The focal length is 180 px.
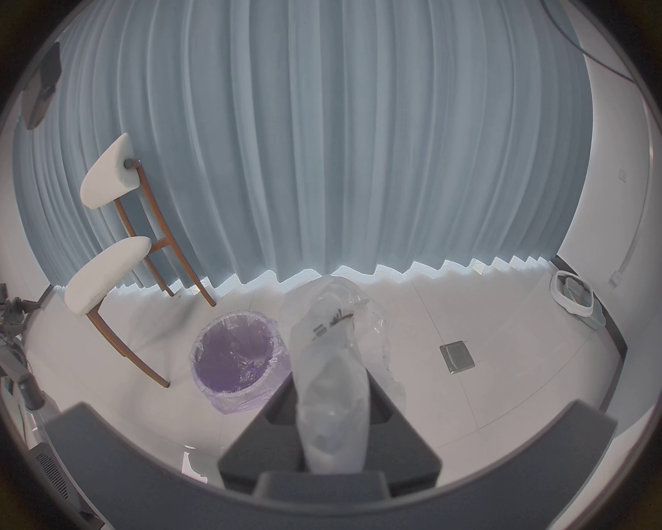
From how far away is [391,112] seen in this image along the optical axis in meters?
0.466

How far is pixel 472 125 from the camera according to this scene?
462 millimetres

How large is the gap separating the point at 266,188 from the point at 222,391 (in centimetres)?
62.0

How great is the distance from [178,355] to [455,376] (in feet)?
3.518

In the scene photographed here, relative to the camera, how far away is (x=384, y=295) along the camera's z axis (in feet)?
2.655

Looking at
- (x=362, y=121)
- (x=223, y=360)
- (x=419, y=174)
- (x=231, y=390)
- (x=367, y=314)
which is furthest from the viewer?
(x=419, y=174)

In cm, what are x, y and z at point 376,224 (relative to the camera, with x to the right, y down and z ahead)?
(18.9, -17.0, 71.6)

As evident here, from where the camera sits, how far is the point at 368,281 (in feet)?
2.927

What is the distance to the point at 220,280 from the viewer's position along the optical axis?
85.1cm

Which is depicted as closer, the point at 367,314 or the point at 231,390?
the point at 367,314

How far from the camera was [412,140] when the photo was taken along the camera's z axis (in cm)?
53.9

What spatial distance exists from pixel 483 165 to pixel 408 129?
0.383 meters

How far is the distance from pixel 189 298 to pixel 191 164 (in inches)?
26.59

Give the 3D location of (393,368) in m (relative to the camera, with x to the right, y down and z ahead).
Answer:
(0.215, 0.351, 0.539)

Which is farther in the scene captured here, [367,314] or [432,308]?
[432,308]

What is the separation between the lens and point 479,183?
2.008 feet

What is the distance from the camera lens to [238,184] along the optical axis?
628 millimetres

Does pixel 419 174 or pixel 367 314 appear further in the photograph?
pixel 419 174

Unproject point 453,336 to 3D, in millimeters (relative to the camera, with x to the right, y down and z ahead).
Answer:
(498, 286, 604)

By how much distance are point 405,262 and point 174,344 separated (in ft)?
3.799

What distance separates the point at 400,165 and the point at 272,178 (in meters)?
0.486

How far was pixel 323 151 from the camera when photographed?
0.531 m

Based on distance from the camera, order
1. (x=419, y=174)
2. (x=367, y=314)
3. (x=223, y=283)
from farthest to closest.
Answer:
(x=223, y=283), (x=419, y=174), (x=367, y=314)
